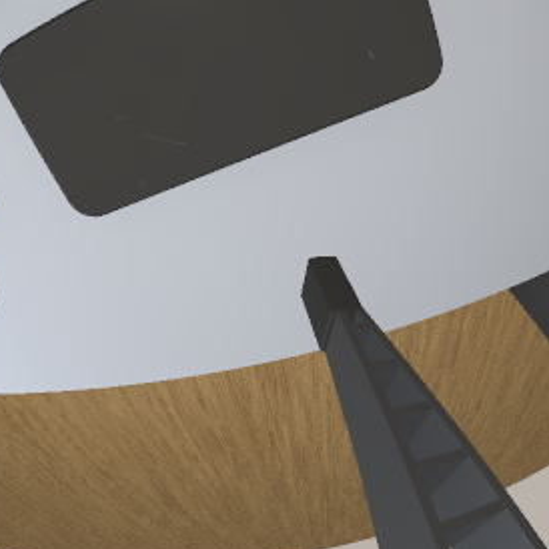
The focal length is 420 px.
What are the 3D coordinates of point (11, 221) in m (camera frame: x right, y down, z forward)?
(-0.114, -0.020, 0.157)

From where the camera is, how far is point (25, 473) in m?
1.995

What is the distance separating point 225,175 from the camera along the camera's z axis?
0.530 ft

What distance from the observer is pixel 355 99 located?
0.143 meters

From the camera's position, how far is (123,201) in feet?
0.498

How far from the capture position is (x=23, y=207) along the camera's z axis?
154 millimetres

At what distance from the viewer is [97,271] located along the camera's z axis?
0.180 m

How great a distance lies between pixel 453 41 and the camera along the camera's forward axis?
14.3cm

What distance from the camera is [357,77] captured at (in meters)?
0.138

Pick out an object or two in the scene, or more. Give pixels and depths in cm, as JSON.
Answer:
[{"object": "phone", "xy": [225, 53], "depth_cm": 12.5}]
